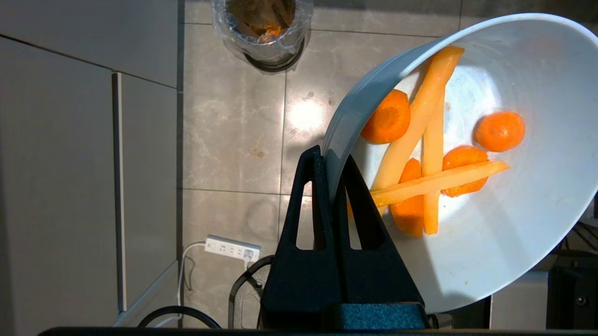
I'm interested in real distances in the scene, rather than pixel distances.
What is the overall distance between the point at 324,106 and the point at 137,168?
646 mm

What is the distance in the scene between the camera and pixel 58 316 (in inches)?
21.72

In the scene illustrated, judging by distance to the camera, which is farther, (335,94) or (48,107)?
(335,94)

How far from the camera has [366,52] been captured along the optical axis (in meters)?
1.07

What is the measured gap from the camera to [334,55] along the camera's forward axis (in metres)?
1.07

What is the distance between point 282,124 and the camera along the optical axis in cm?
111.5

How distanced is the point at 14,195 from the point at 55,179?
7.7cm

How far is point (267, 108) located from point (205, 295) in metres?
0.79

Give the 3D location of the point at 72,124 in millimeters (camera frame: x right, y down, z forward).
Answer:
(-420, -90, 556)

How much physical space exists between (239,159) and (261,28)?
45.9 centimetres

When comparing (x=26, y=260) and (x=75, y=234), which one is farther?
(x=75, y=234)

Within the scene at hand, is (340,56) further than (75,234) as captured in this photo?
Yes

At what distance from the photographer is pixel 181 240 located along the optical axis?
3.886 feet

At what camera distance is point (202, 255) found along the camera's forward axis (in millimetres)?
1191

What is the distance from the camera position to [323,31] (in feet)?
3.48

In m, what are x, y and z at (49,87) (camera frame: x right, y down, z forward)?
(-0.415, -0.143, 0.499)

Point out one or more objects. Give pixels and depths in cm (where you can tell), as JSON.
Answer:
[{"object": "scraps", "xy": [433, 152]}, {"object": "trash bin", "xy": [261, 28], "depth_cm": 95.5}, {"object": "power strip", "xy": [233, 248], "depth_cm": 115.1}, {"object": "dish", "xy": [504, 261]}]

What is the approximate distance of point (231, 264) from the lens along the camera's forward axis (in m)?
1.20
